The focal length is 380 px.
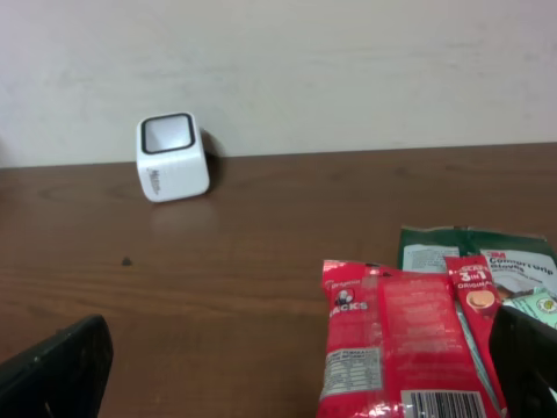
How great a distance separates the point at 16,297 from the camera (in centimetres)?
38.5

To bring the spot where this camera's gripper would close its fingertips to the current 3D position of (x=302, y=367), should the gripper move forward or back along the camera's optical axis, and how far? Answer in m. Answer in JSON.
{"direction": "forward", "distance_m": 0.185}

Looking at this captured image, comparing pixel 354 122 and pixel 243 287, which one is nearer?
pixel 243 287

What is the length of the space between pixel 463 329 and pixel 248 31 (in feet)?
1.51

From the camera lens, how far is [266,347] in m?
0.30

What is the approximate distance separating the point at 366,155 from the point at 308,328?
0.35 meters

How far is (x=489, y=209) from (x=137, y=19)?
52.9cm

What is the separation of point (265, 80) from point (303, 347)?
1.307 feet

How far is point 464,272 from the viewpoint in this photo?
0.913ft

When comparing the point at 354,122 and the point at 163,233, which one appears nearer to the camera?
the point at 163,233

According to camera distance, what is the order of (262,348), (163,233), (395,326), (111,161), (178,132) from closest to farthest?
1. (395,326)
2. (262,348)
3. (163,233)
4. (178,132)
5. (111,161)

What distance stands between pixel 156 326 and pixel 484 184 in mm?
421

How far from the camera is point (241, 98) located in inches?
22.61

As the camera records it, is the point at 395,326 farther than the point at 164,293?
No

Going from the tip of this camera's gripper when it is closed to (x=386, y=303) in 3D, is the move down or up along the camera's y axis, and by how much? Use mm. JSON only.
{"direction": "down", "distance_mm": 34}

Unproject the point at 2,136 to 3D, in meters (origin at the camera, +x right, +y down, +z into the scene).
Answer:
(-0.475, -0.125, 0.663)

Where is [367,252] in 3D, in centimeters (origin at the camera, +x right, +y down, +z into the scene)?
(9.2, 4.5, 38.4)

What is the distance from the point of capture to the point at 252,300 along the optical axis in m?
0.34

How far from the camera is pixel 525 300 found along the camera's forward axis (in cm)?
25.4

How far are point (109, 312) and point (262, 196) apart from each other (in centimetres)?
23.3

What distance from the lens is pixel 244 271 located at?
38.1cm

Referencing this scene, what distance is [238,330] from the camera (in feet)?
1.04

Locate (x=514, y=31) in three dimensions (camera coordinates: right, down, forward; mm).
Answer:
(313, -234, 480)

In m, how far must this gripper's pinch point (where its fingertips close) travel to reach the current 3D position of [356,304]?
0.20

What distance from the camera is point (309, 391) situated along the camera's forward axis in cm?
26.2

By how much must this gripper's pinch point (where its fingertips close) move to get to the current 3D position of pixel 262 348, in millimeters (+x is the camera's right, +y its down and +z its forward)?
(-16, 76, 202)

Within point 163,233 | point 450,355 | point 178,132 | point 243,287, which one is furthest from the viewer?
point 178,132
